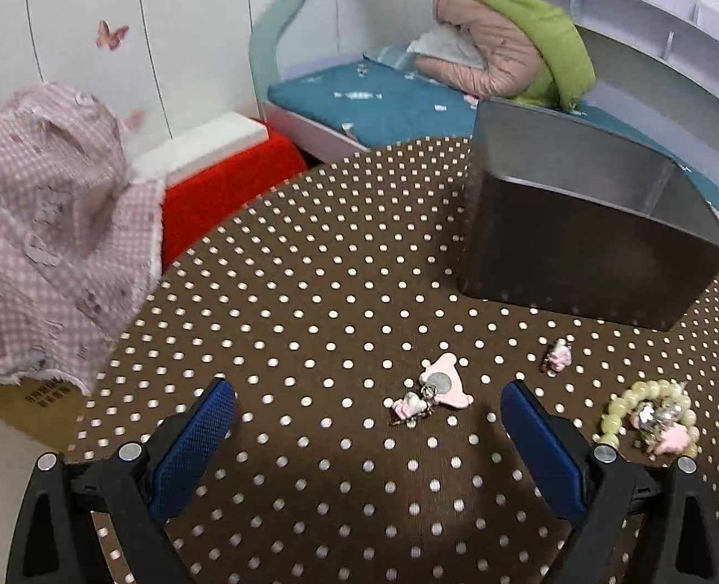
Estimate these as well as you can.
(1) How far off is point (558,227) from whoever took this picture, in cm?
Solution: Point (558,227) sits about 11.5 cm away.
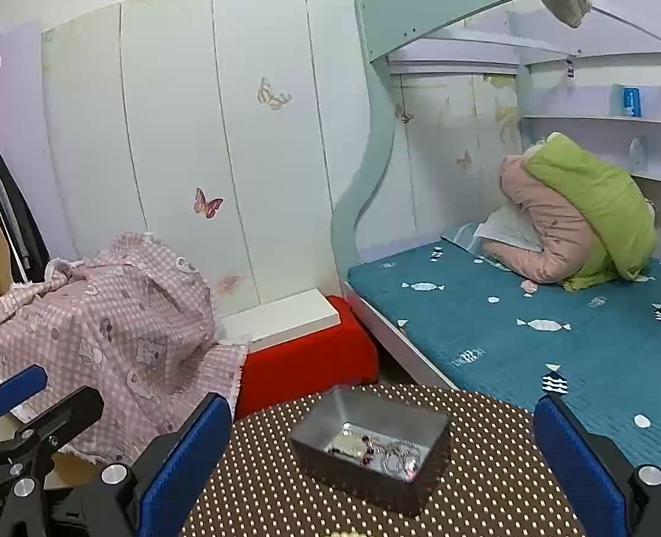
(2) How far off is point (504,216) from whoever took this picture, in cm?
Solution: Point (504,216) sits about 142.3 cm away.
